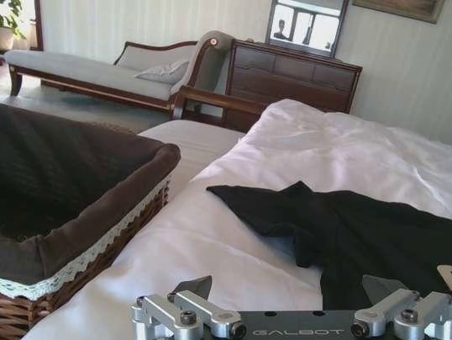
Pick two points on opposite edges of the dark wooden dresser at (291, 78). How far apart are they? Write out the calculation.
Actual span ≈ 106.2 cm
Edges: (229, 66), (353, 91)
Apparent span = √((353 - 229)² + (91 - 66)²) = 126 px
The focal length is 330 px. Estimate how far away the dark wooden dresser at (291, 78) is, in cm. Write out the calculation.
Depth = focal length · actual span / apparent span = 330 · 106.2 / 126 = 278.1 cm
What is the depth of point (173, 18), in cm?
303.7
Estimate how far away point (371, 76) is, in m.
3.099
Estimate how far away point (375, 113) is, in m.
3.223
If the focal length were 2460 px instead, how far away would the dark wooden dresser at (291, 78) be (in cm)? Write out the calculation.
Depth = focal length · actual span / apparent span = 2460 · 106.2 / 126 = 2073.4 cm
